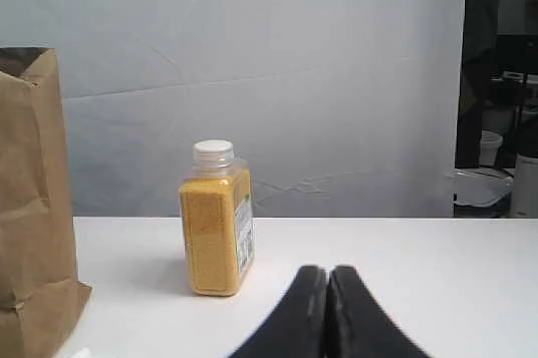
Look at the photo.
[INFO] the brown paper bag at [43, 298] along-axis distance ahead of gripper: 268 millimetres
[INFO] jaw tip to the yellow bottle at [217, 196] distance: 382 millimetres
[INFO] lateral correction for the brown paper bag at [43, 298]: Left
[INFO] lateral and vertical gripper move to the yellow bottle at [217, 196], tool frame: 99 millimetres left / 103 millimetres down
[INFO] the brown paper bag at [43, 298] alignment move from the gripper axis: 234 millimetres left / 163 millimetres down
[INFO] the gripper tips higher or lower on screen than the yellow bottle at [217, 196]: Lower
